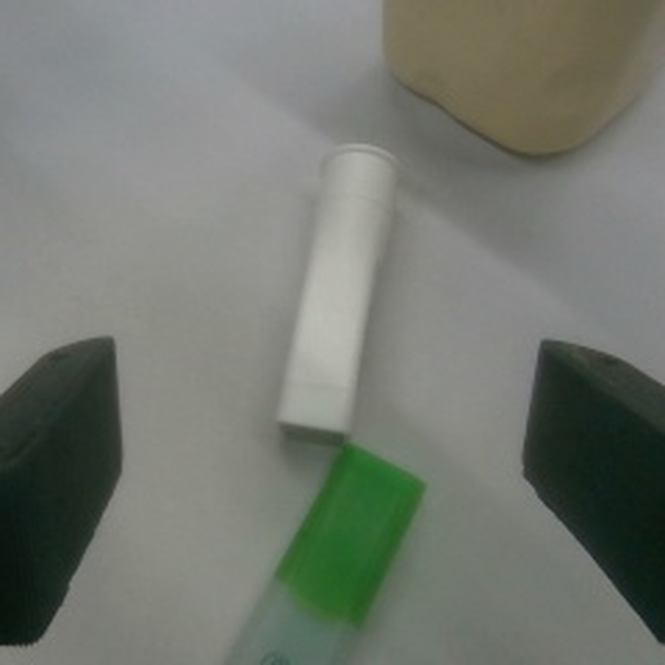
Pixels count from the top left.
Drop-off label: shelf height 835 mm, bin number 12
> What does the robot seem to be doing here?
Possibly reaching to pick up a small object
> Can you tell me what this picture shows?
A slim white object lies on a pale surface between two dark gripper fingers, with a green-ended translucent item below it and a beige object at the top.
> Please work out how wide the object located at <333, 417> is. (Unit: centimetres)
~1.9 centimeters
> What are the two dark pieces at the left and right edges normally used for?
Gripping and holding objects
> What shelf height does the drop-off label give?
The label gives a shelf height of 835 mm.
